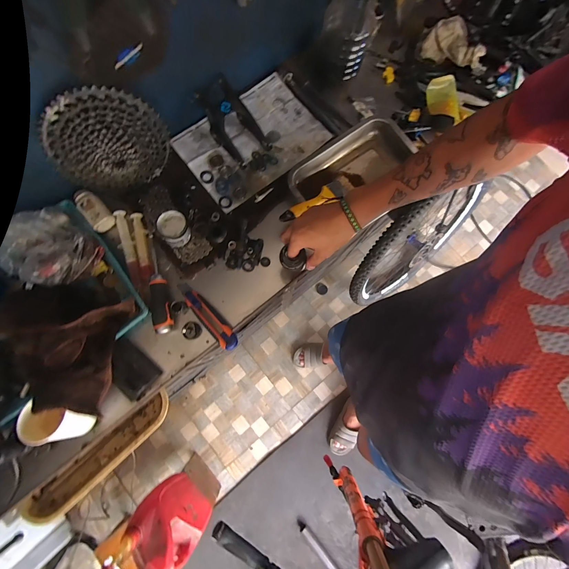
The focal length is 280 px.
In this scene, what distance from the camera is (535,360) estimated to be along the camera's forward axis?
184 millimetres

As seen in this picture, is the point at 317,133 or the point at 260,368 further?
the point at 260,368

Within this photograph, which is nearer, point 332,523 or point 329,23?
point 329,23

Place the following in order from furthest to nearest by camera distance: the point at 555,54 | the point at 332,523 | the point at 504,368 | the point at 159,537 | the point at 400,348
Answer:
1. the point at 332,523
2. the point at 159,537
3. the point at 555,54
4. the point at 400,348
5. the point at 504,368

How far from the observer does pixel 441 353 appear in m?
0.287

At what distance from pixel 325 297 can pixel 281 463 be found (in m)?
0.860

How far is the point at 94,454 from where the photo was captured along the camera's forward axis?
0.612 metres

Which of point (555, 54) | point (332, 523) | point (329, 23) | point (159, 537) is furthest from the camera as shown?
point (332, 523)

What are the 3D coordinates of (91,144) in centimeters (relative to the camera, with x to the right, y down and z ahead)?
(-31.4, -22.8, 44.9)

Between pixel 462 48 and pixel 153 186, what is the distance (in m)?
0.760

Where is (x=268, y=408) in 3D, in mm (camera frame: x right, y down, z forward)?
(-81, 617, 1376)

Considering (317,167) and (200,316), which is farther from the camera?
(317,167)

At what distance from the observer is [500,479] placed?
9.37 inches

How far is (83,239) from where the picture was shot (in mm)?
519

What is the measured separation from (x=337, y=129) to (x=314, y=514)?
5.262ft

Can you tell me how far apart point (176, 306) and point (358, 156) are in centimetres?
50.2

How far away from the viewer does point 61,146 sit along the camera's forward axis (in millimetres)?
444

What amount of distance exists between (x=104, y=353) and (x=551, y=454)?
589 mm

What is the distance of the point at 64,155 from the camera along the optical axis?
0.461 meters

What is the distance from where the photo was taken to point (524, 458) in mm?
209

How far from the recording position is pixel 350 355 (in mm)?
545

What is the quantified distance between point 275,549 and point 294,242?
1.497m

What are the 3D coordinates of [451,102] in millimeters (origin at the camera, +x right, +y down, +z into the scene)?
(375, -410, 620)
